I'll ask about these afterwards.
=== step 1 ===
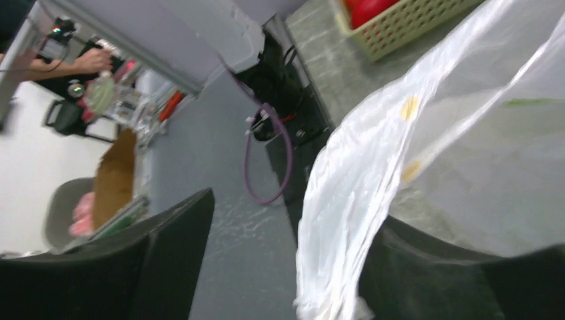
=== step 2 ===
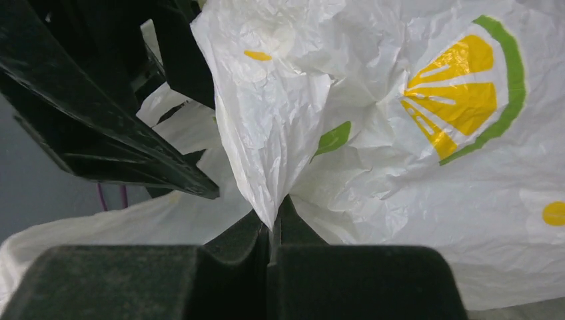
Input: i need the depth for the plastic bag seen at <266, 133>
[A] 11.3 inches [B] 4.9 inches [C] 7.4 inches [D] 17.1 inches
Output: B
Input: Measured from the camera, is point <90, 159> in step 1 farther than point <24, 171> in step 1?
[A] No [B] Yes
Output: B
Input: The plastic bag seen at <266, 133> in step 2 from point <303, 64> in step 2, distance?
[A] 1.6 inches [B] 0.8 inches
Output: A
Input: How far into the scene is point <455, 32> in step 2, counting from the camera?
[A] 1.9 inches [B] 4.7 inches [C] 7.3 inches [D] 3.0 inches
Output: C
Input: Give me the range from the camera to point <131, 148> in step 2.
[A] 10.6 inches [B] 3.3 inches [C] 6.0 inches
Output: C
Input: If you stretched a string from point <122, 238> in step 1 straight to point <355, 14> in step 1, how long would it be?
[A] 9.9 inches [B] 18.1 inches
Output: B
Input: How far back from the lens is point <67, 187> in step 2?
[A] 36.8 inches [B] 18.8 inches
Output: B
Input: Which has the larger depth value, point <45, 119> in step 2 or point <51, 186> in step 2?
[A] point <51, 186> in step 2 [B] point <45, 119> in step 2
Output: A
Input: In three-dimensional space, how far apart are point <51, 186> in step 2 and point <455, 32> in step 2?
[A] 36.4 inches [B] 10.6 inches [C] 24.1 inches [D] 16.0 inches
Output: C
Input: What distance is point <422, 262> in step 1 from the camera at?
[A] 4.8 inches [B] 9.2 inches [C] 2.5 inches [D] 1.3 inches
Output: C
